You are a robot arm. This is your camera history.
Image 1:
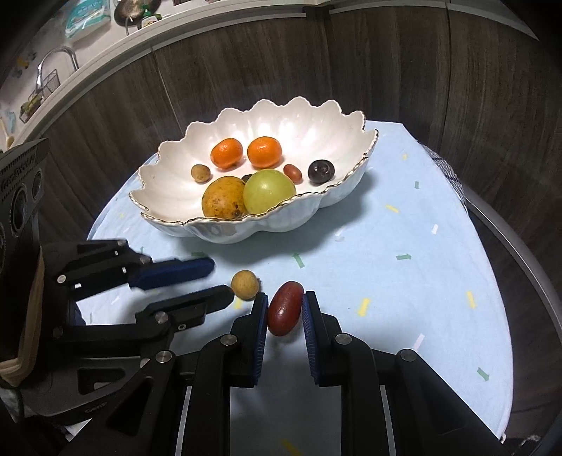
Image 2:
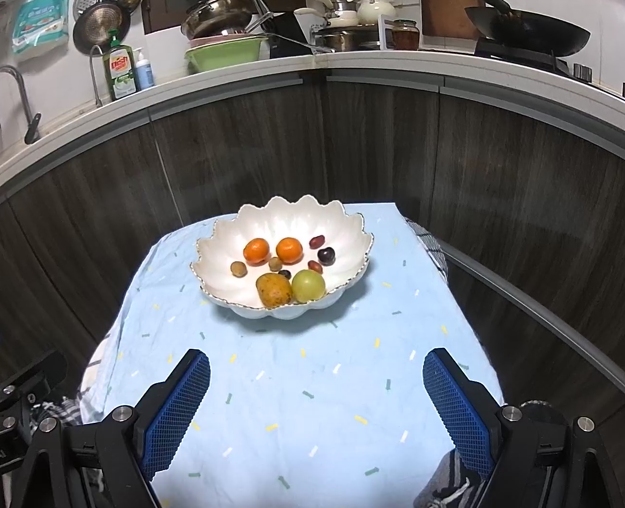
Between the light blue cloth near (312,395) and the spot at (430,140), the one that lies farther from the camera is the spot at (430,140).
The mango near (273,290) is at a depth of 41 cm.
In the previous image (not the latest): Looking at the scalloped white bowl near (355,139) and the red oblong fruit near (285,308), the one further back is the scalloped white bowl.
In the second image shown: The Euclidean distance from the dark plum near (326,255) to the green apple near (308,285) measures 9 cm.
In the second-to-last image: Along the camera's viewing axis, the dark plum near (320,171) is 22 cm out.
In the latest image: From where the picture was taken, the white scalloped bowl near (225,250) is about 51 cm away.
